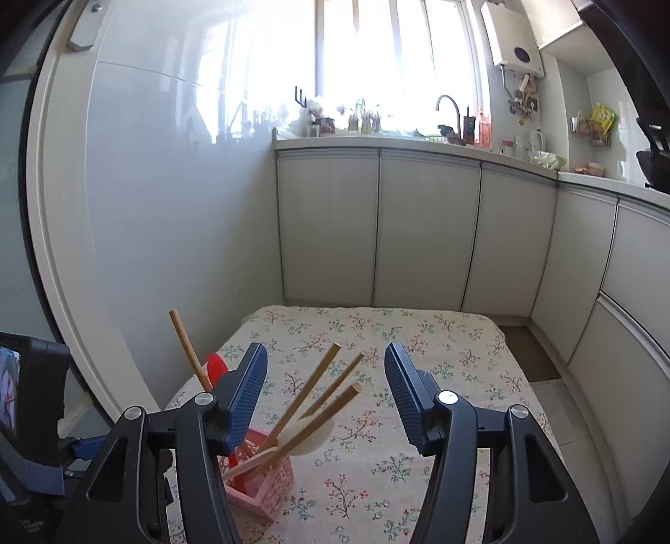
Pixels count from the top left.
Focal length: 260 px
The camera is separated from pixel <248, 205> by 0.779 meters.
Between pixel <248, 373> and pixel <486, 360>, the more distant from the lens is pixel <486, 360>.
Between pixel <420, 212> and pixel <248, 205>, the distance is 0.616 meters.
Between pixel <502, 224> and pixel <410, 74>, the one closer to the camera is pixel <502, 224>.
